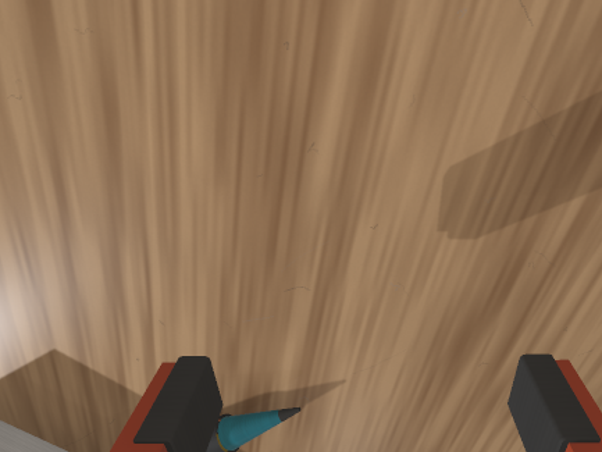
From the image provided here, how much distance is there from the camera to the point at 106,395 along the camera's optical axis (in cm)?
19.2

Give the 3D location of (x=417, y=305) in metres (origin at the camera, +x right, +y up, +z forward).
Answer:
(0.046, -0.030, 0.147)

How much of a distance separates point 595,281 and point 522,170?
53mm

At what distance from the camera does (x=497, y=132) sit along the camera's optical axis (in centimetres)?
11.9

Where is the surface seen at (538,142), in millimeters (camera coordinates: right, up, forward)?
(73, 25, 118)

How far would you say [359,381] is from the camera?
16.7 centimetres

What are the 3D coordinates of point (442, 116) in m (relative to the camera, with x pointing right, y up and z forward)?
(0.043, 0.032, 0.120)

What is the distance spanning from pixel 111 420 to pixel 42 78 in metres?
0.151

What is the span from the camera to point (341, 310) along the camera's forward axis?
153 millimetres

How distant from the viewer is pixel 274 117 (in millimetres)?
129

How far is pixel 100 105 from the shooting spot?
0.448ft

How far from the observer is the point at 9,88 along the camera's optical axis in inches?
5.49

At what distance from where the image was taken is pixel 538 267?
13.3 centimetres

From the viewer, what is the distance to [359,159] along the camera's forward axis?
0.424 feet
